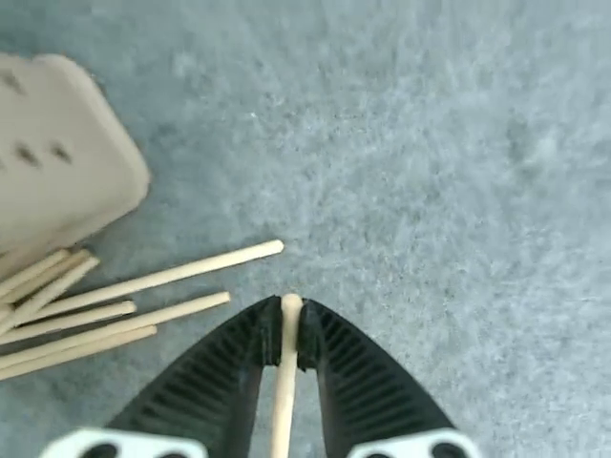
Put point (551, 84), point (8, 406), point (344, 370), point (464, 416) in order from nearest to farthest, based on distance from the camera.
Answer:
point (344, 370), point (551, 84), point (464, 416), point (8, 406)

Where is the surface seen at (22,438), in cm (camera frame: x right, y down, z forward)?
(-16.1, 11.4, 23.3)

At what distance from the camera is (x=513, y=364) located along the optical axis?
0.653ft

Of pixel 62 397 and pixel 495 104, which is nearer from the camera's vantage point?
pixel 495 104

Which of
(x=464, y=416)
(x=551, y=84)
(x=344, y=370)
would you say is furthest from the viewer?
(x=464, y=416)

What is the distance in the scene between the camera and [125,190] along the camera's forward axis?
0.186m

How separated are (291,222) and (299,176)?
0.070ft

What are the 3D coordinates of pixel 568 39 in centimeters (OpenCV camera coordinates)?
(9.8, -7.4, 16.8)

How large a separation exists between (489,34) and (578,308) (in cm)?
12.3

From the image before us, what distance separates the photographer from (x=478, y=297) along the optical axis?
19.1 cm

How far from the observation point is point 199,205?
0.196 meters

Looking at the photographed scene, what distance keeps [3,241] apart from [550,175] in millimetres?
197

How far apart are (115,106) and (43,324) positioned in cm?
11.2

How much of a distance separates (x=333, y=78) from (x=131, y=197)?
0.336ft

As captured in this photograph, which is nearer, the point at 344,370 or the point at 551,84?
the point at 344,370

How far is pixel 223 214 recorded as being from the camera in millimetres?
196

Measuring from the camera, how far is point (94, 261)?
0.652 ft

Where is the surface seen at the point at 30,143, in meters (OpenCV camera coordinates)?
(-0.089, -0.027, 0.135)

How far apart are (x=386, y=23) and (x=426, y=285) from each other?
11.1 centimetres

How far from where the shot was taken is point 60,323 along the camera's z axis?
21.0 centimetres

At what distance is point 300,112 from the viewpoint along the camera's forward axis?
0.599ft

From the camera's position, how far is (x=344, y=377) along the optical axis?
9.6 cm

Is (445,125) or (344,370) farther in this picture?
(445,125)
